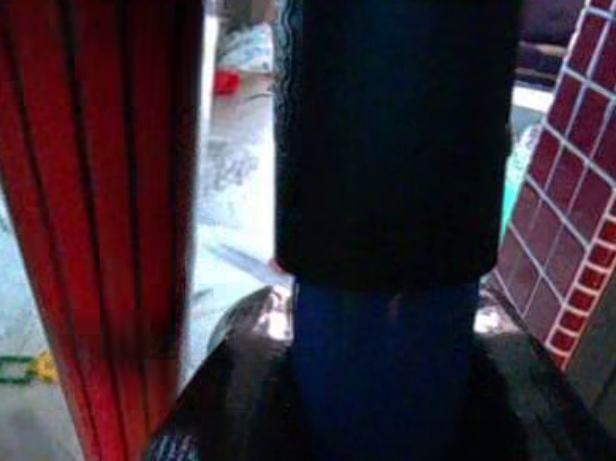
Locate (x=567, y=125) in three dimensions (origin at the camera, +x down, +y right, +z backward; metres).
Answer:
(-0.082, 0.204, -0.520)

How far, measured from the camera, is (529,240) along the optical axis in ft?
1.830

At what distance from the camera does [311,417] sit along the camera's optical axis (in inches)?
2.83

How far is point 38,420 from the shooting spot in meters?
1.044

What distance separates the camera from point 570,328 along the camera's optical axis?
47.9 centimetres

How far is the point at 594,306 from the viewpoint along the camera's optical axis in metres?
0.466

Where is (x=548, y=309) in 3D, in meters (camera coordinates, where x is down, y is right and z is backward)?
(0.063, 0.189, -0.510)

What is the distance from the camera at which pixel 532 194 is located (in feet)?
1.843

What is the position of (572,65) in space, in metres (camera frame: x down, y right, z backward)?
(-0.129, 0.209, -0.524)

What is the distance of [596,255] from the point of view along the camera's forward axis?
45.8 cm

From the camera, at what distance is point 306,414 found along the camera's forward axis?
73 mm

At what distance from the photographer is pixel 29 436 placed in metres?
1.012

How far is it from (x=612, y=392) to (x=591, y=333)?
59 millimetres
